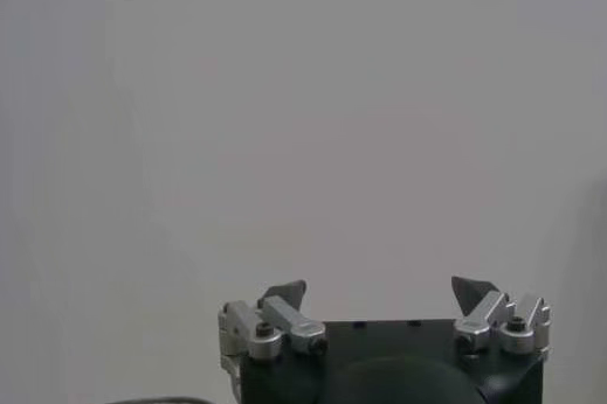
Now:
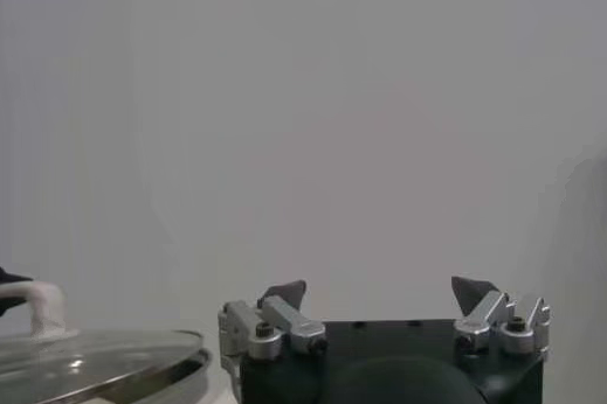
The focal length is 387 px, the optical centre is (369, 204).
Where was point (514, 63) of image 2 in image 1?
[519, 86]
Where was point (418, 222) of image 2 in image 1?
[426, 252]
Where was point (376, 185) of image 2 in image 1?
[382, 215]
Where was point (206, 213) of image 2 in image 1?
[214, 248]
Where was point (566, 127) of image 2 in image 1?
[576, 149]
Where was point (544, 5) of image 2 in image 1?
[547, 26]
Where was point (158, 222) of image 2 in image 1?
[167, 258]
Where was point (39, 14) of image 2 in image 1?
[53, 60]
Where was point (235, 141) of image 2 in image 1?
[241, 176]
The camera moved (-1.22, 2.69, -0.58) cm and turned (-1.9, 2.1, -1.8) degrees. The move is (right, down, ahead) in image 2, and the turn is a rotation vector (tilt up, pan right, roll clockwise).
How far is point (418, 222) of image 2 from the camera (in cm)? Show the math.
Same point in image 1: (426, 252)
Lens distortion: small
Without the rotation = (426, 252) rotated by (1.9, -2.1, 1.8) degrees = (410, 240)
Parallax in y = 240 − 222 = 18 px
Pixels from centre = 240 − 204 = 36 px
Depth = (focal length × move down − pixels from centre × move ahead) ÷ parallax = (387 × 2.69 − 36 × (-0.58)) ÷ 18 = (1041.03 − (-20.88)) ÷ 18 = 1061.91 ÷ 18 = 59.0 cm
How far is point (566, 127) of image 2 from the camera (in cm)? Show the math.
Same point in image 1: (576, 149)
Lens distortion: small
Without the rotation = (576, 149) rotated by (1.9, -2.1, 1.8) degrees = (561, 143)
Parallax in y = 143 − 127 = 16 px
Pixels from centre = 143 − 204 = -61 px
Depth = (focal length × move down − pixels from centre × move ahead) ÷ parallax = (387 × 2.69 − (-61) × (-0.58)) ÷ 16 = (1041.03 − 35.38) ÷ 16 = 1005.65 ÷ 16 = 62.9 cm
